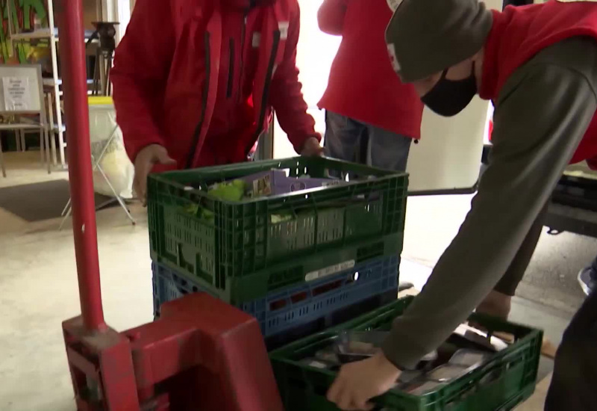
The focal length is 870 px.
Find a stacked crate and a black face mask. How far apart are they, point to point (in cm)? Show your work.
Stacked crate: pixel (280, 243), depth ~ 228.8 cm
Black face mask: pixel (451, 95), depth ~ 228.6 cm
Difference in the image plane ~ 59.3 cm
Depth difference = 228.8 - 228.6 = 0.2 cm
Total distance = sqrt(difference in the image plane**2 + depth difference**2) = sqrt(59.3**2 + 0.2**2) = 59.3 cm
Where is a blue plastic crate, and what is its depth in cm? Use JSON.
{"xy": [295, 296], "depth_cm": 236.6}
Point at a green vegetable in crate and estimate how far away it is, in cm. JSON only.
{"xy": [229, 190], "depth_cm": 241.7}
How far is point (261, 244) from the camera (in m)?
2.24
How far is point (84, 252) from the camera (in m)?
1.89
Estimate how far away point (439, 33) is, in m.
2.06
